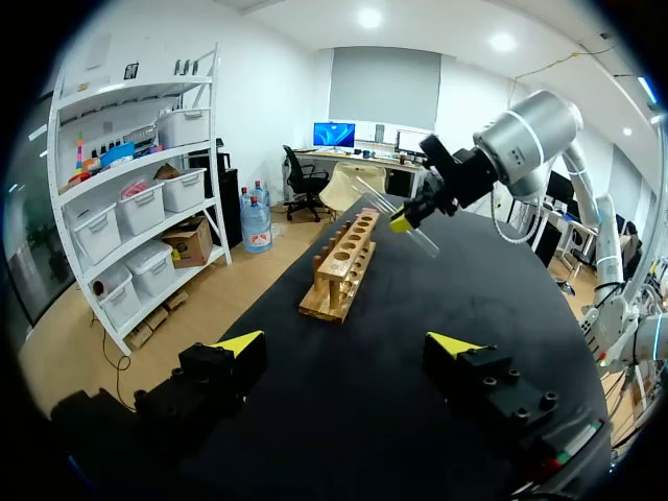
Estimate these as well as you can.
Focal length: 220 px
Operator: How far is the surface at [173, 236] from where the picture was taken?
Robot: The estimated depth of the surface at [173, 236] from the camera is 1.135 metres.
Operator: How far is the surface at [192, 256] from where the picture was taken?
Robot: The estimated depth of the surface at [192, 256] from the camera is 1.271 metres.
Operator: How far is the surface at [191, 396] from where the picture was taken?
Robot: The estimated depth of the surface at [191, 396] from the camera is 0.048 metres.
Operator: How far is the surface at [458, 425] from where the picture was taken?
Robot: The estimated depth of the surface at [458, 425] from the camera is 0.164 metres.
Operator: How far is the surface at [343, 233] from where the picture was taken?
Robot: The estimated depth of the surface at [343, 233] from the camera is 0.386 metres.
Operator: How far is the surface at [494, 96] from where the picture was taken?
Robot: The estimated depth of the surface at [494, 96] from the camera is 1.864 metres.
